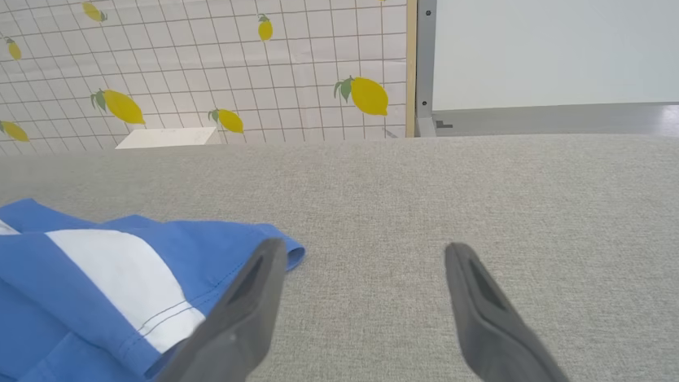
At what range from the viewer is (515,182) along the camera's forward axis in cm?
33.5

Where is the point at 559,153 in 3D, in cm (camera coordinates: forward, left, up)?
(37.7, -20.9, 3.5)

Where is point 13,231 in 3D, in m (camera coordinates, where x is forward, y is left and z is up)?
(0.276, 0.225, -0.028)

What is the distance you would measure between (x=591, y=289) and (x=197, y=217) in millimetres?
287

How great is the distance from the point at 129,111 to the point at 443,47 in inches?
30.19

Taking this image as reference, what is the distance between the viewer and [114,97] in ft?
3.162

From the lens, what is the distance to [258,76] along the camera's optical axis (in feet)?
2.945

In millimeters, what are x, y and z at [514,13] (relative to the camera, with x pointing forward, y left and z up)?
(916, -397, 400)

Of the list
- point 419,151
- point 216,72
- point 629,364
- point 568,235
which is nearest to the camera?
point 629,364

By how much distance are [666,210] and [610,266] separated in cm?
9.2

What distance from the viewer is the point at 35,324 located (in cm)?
22.4

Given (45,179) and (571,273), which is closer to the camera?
(571,273)

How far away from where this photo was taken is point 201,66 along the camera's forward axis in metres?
0.896

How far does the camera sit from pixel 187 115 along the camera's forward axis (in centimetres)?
97.3

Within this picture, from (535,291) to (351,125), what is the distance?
0.740 m

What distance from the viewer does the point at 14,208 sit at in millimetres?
301

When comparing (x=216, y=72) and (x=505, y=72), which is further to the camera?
(x=505, y=72)

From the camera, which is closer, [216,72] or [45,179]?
[45,179]

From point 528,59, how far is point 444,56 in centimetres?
20.2

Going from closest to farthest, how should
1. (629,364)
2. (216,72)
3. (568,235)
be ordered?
(629,364)
(568,235)
(216,72)

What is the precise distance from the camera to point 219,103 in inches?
37.20

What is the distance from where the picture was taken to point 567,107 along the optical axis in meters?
1.036

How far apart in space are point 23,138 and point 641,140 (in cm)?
132.1
